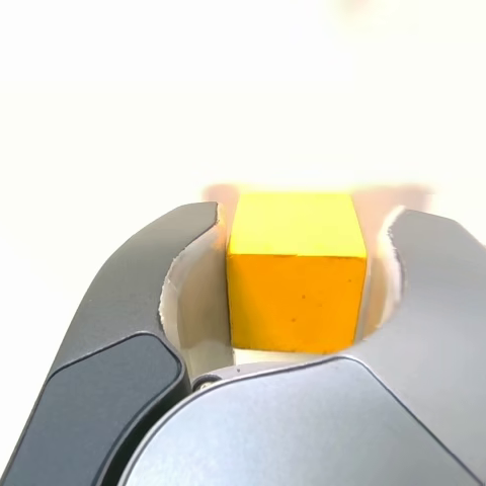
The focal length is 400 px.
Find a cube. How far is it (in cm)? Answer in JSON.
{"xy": [296, 274], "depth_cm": 10.6}
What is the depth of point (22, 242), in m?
0.17
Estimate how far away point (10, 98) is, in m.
0.14
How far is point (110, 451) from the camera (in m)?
0.06
